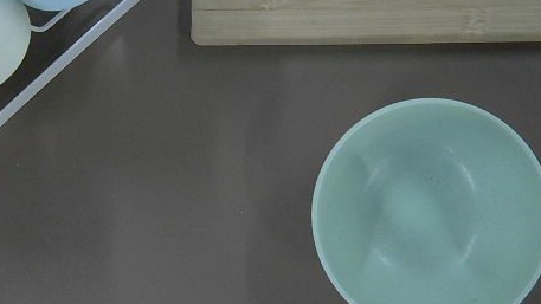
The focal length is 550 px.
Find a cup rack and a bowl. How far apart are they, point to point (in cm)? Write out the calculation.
Cup rack: pixel (62, 34), depth ≈ 38.9 cm
Bowl: pixel (433, 204), depth ≈ 36.9 cm
Gap across the image ≈ 28.3 cm
Depth gap = 38.9 - 36.9 = 2.0 cm
Total distance = sqrt(gap across the image^2 + depth gap^2) = sqrt(28.3^2 + 2.0^2) = 28.4 cm
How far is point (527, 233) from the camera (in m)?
0.326
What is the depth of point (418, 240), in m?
0.368
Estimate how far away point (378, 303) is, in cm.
33.1
